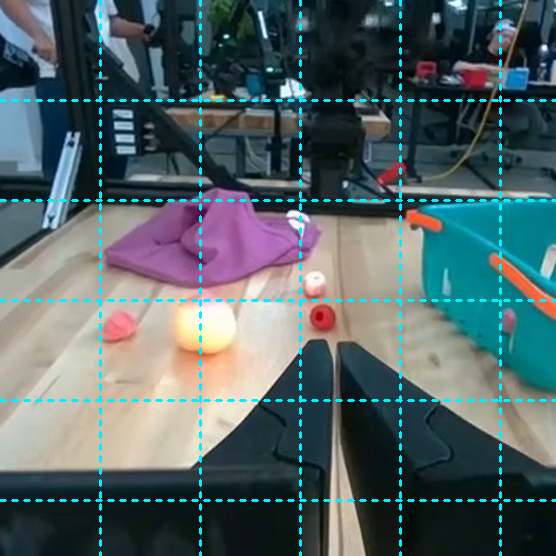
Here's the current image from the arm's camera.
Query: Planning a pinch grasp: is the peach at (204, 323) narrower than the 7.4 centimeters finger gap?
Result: Yes
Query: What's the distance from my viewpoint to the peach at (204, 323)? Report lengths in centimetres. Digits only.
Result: 39.5
